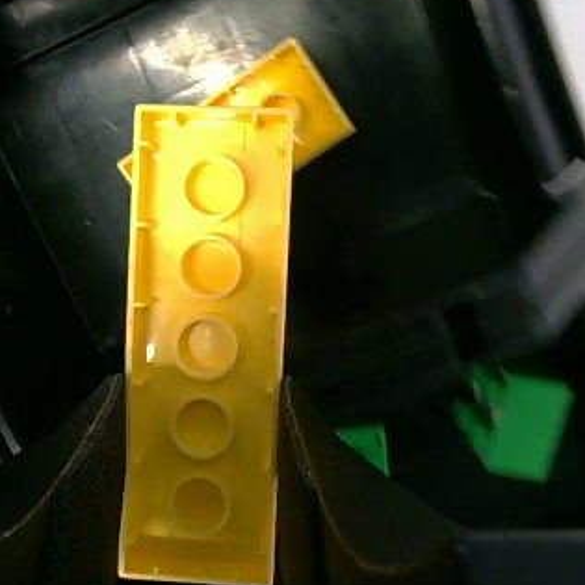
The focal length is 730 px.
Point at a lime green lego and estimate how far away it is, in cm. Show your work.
Location: (515, 420)
Endpoints: (455, 413), (562, 434)
Size in pixels = sqrt((562 - 455)^2 + (434 - 413)^2) = 109 px
Real size ≈ 3.5 cm
Distance = focal length * real size / size in pixels = 730 * 3.5 / 109 = 23.4 cm
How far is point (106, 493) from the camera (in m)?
0.120
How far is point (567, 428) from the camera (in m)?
0.247
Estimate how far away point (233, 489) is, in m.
0.137
